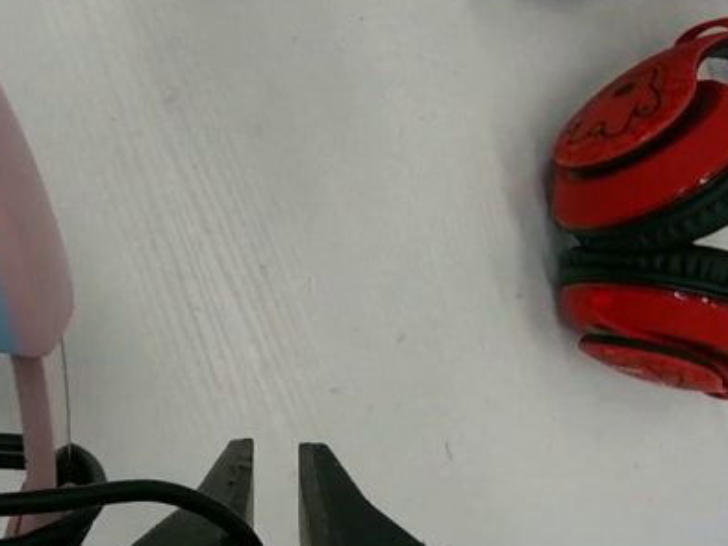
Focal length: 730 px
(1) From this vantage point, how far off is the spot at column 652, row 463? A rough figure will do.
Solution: roughly 40 cm
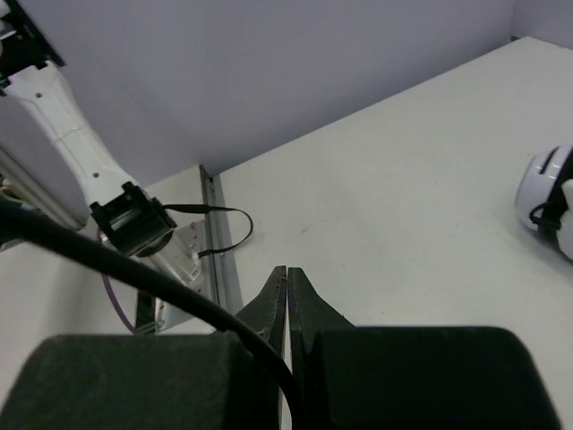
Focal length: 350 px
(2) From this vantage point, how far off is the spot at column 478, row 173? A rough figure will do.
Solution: roughly 50 cm
